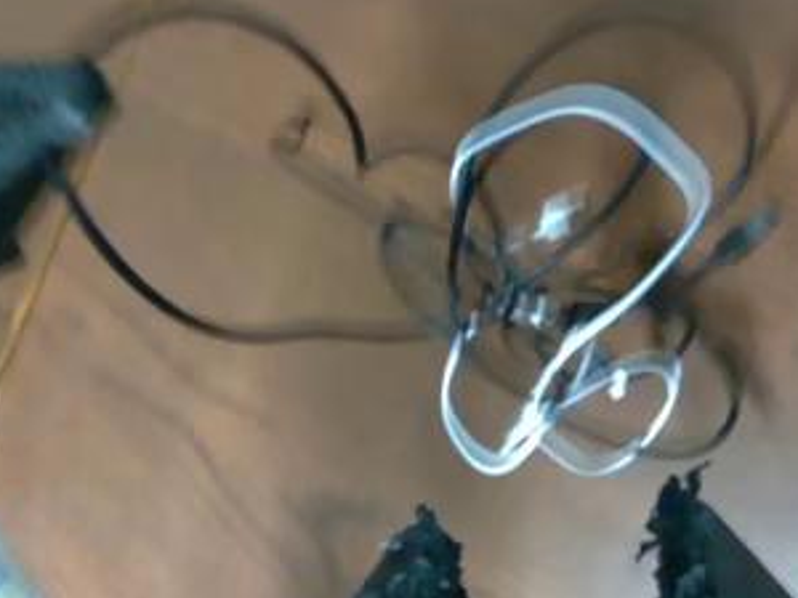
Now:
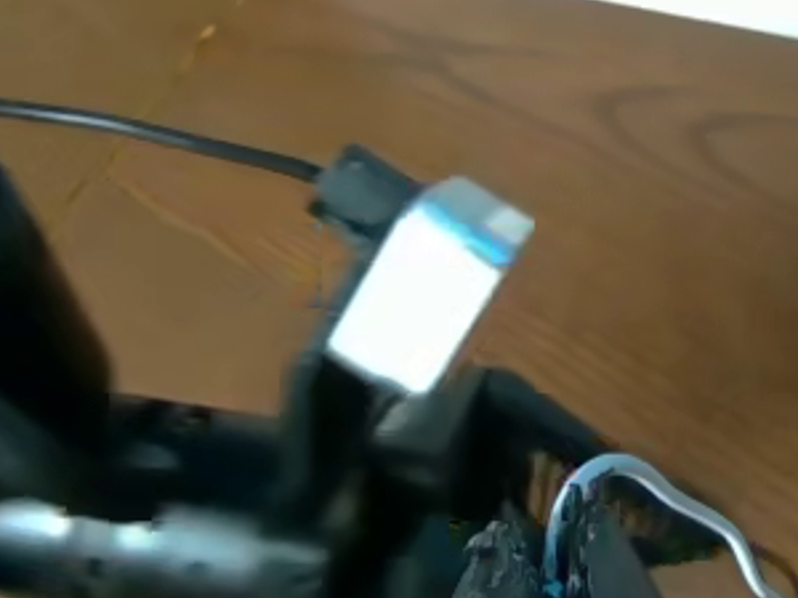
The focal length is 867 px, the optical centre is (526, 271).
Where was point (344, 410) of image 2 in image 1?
moved
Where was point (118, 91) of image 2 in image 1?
out of view
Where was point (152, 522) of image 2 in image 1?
moved
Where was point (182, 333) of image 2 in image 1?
[225, 235]
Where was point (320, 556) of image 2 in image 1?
moved
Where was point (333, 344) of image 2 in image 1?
moved
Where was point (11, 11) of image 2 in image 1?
out of view
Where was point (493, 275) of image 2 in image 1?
moved
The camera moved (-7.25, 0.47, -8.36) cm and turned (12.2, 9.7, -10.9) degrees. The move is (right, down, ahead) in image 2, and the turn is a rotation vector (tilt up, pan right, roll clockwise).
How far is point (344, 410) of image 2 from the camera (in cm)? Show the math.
In image 1: it moved, so can't triangulate
Estimated depth: about 20.5 cm
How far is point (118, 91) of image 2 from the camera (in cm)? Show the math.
In image 1: out of view, so can't triangulate
Estimated depth: about 92.0 cm
